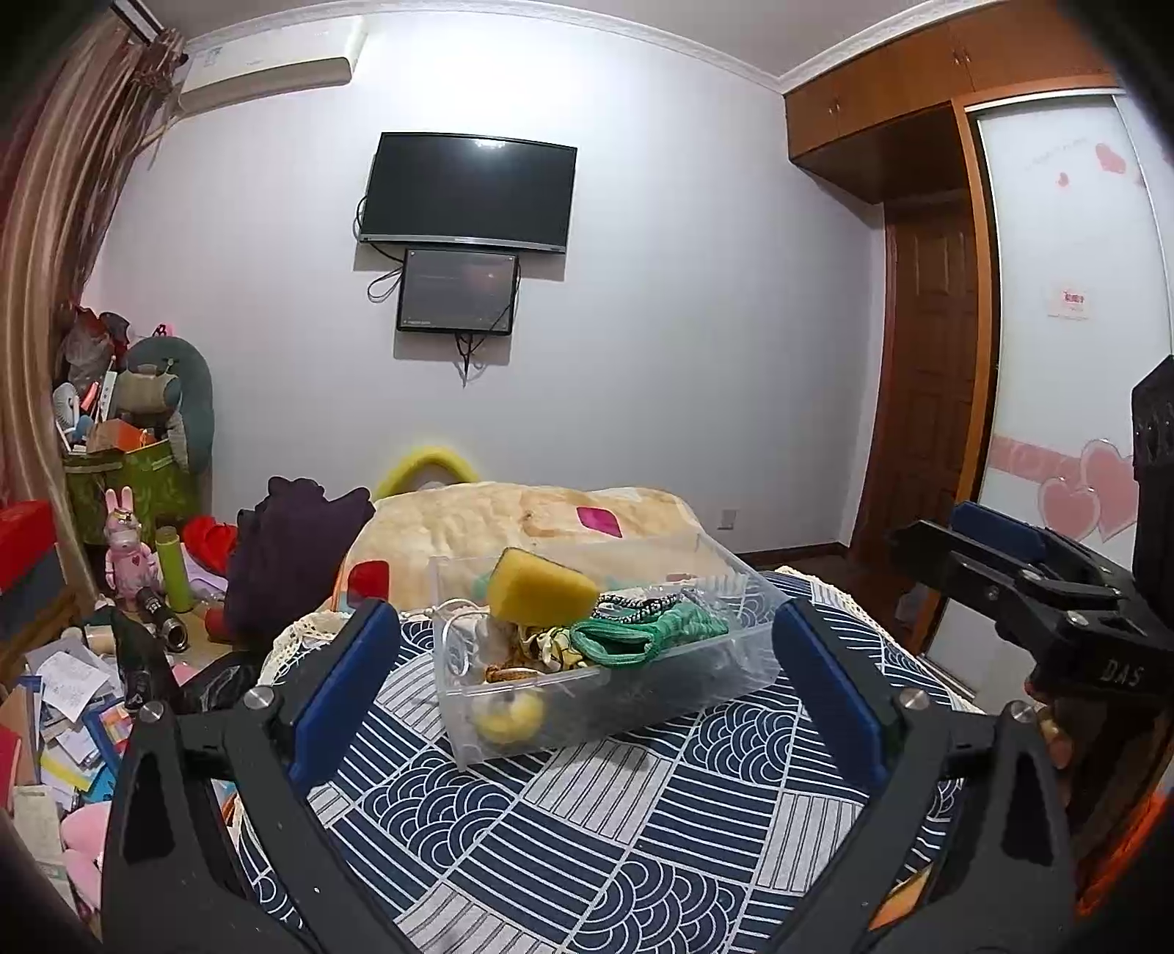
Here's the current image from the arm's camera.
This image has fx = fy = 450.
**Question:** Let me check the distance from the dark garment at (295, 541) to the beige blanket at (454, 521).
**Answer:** It's about 29.7 centimeters.

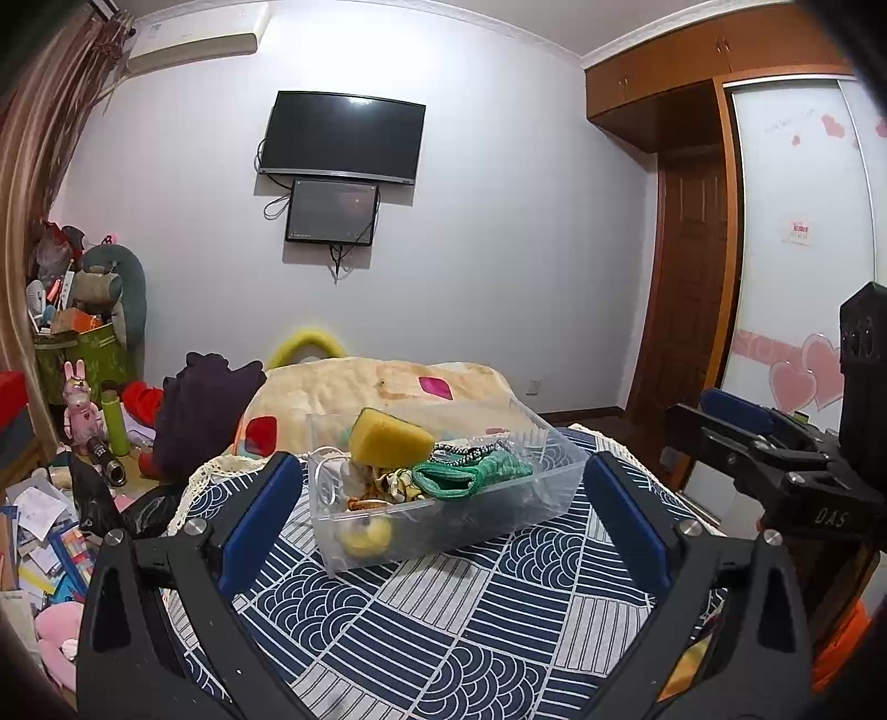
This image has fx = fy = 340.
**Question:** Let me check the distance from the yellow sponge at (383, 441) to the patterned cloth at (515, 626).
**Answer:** It's about 18.2 centimeters.

